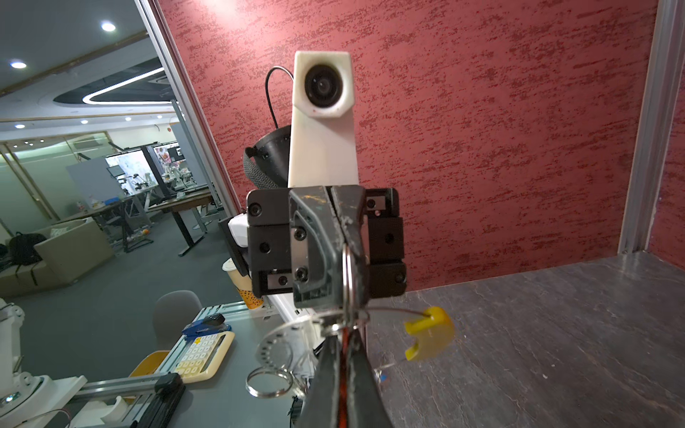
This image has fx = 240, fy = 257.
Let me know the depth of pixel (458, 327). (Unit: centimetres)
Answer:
Estimated at 54.6 cm.
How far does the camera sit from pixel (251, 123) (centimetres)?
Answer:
I'd say 60.7 cm.
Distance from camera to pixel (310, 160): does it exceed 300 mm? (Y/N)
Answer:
N
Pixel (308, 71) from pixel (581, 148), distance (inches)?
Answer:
It comes to 29.2 in.
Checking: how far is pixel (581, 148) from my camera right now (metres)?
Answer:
0.572 m from the camera.
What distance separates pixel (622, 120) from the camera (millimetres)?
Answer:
About 546 mm from the camera.
